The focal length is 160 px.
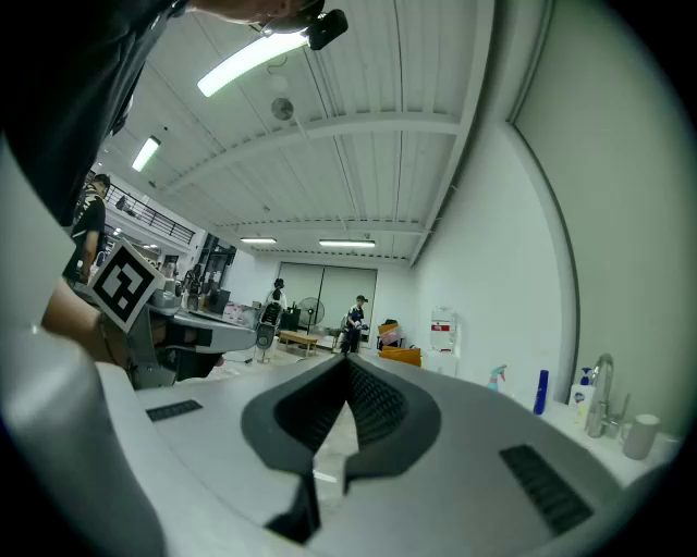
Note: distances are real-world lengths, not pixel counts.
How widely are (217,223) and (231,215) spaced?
34.60 inches

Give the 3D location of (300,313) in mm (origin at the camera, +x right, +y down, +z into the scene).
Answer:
(-1433, 1110, 4548)

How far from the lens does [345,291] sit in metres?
4.602

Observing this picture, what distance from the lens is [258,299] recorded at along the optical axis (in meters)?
4.742

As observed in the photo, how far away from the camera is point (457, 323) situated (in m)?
1.411

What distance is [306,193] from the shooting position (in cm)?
238.3

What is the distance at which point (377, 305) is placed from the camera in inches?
168.99

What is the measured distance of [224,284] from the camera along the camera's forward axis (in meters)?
4.984

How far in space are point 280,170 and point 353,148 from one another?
1.060 meters

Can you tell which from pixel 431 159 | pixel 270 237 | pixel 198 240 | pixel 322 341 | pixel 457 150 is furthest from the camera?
pixel 198 240

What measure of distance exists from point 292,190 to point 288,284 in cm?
314.8

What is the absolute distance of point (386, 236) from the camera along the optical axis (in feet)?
11.244

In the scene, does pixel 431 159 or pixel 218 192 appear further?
pixel 218 192

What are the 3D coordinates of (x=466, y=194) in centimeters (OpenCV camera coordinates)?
(117.9, -82.2, 136.1)

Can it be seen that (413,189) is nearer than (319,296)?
Yes

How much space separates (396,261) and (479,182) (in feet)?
11.214

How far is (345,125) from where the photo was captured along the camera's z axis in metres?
1.126

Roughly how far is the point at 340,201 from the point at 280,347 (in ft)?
11.540

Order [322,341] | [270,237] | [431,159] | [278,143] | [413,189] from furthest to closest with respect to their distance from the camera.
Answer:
[322,341] → [270,237] → [413,189] → [431,159] → [278,143]

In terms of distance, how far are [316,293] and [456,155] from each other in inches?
172.41

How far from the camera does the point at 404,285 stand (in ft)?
13.976

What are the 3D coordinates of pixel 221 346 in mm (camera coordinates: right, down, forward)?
(-129, 72, 133)

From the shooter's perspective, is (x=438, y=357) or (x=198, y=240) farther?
(x=198, y=240)
